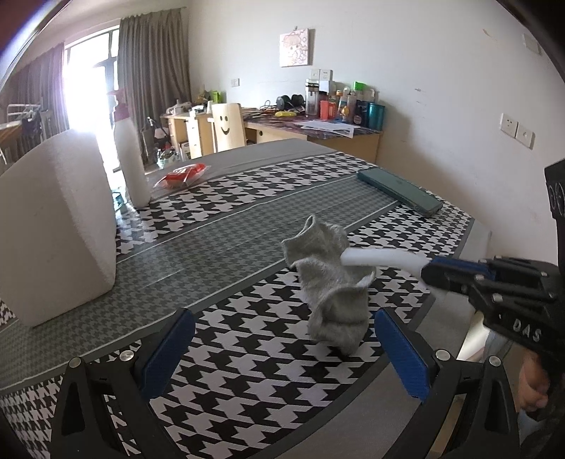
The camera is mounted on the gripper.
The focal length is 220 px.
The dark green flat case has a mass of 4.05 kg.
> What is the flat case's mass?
4.05 kg
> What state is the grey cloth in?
Crumpled and bunched up
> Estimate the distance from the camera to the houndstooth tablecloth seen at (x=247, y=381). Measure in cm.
Maybe 12.4cm.
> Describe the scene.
A table with a black, white and grey patterned covering holds several objects, with black robotic parts reaching in from the bottom and right edges. Behind it, a cluttered wooden desk stands against a pale wall. Curtains hang beside a bright window at the left.
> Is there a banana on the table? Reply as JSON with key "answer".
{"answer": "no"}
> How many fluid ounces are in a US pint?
There are 16 US fluid ounces in a US pint.
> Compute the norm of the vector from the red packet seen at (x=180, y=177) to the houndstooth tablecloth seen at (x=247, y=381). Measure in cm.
I'd say 33.1cm.
